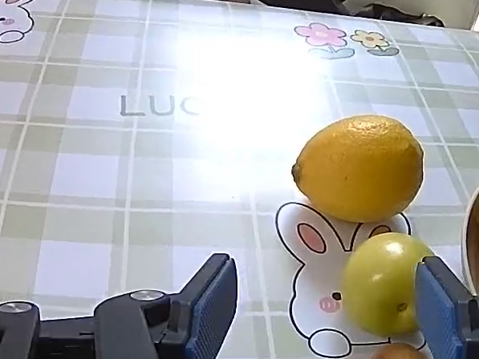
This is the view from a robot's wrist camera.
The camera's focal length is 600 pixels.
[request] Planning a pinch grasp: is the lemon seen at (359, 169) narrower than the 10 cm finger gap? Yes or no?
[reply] Yes.
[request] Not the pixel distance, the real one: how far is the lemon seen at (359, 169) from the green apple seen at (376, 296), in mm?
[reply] 65
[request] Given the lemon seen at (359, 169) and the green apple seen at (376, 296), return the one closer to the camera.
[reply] green apple
